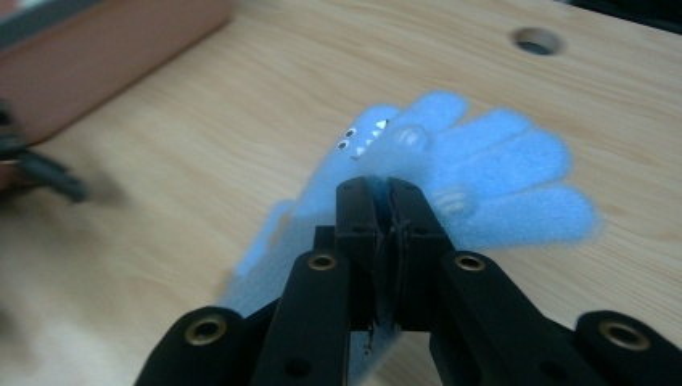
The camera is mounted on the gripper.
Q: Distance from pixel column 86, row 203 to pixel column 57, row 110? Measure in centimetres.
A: Around 9 cm.
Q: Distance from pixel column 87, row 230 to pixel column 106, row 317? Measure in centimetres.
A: Around 7 cm.
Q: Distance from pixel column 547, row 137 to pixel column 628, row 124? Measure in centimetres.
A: Around 7 cm.
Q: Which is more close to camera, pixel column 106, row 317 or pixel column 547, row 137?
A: Pixel column 106, row 317, by the look of it.
